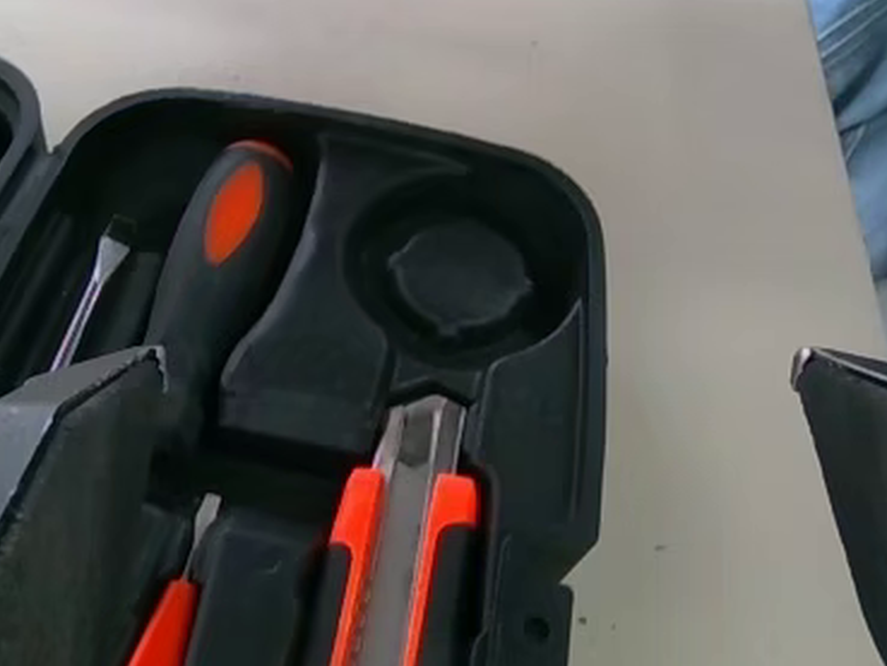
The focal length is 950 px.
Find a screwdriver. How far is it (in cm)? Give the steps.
Pixel: (219, 272)
Endpoints: (165, 265), (261, 304)
Apparent size = sqrt((261 - 165)^2 + (304 - 265)^2) = 104 px
Physical size ≈ 2.4 cm
Distance from the camera = focal length * physical size / apparent size = 950 * 2.4 / 104 = 21.9 cm
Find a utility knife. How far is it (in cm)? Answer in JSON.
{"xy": [385, 657], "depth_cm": 17.4}
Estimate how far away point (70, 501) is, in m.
0.08
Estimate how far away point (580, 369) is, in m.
0.21
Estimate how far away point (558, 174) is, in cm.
23.7
